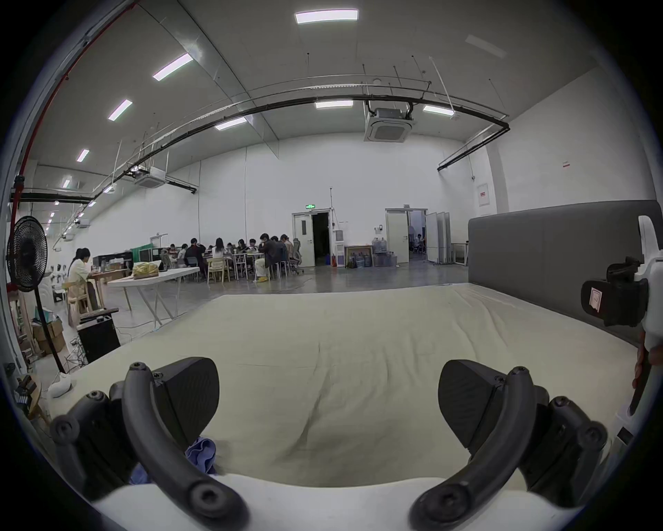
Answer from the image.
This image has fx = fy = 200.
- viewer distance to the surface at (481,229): 1.11 m
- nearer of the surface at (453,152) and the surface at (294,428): the surface at (294,428)
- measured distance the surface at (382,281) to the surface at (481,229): 3.36 m
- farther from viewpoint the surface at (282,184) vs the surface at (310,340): the surface at (282,184)
